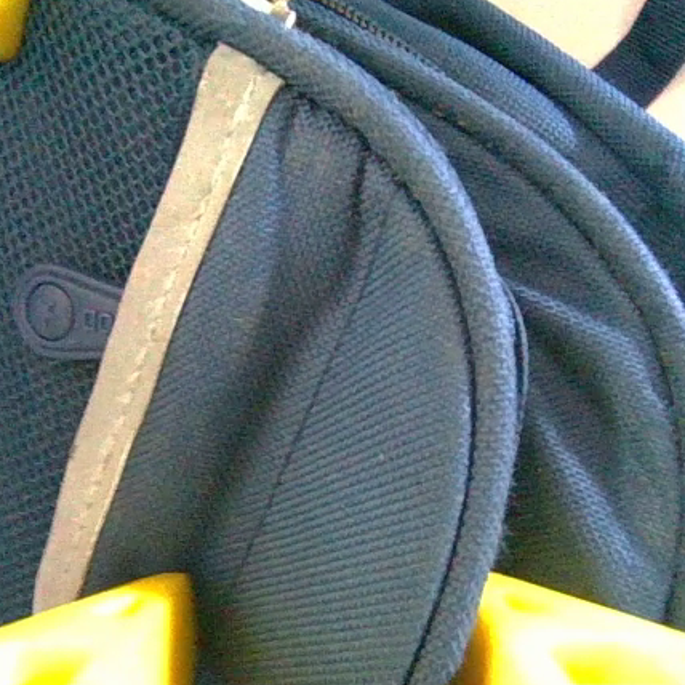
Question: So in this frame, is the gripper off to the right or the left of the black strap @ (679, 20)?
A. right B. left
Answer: B

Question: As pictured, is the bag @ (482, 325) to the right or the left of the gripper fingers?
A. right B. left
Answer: A

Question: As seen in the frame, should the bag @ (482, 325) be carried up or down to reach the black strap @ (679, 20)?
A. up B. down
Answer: A

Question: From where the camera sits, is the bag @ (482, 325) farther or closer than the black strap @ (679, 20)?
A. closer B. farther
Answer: A

